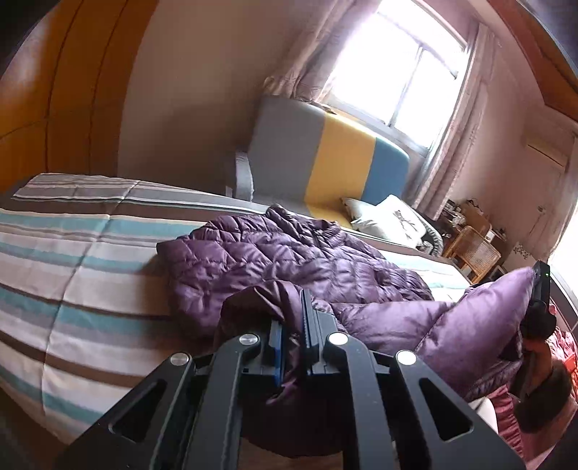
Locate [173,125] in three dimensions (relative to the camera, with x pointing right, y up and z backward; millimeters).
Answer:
(-741, 745, -1154)

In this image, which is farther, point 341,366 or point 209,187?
point 209,187

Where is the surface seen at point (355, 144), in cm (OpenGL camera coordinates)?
(39.9, 57.6, -119.9)

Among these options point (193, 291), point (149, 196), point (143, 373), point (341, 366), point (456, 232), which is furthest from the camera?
point (456, 232)

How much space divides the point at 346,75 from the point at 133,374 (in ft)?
5.850

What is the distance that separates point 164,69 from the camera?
3.035 ft

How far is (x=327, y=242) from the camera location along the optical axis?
1.487 ft

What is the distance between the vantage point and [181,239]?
30.0cm

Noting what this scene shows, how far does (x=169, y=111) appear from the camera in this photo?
1099mm

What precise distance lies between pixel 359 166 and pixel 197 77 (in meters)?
1.162

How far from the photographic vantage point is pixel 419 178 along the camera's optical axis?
162.1 centimetres

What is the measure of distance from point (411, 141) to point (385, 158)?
55.3cm

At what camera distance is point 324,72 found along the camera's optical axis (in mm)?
1011

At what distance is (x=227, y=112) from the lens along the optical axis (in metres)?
1.192

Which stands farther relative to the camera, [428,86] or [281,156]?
[428,86]

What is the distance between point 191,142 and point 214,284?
52.24 inches

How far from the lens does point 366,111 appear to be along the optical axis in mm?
1393

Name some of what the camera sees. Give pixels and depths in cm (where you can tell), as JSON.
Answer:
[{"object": "small green light", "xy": [547, 274]}, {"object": "sofa", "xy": [325, 152], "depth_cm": 116.9}, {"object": "purple quilted jacket", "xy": [289, 260]}, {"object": "striped bedspread", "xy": [72, 253]}, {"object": "bright window", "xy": [397, 69]}]
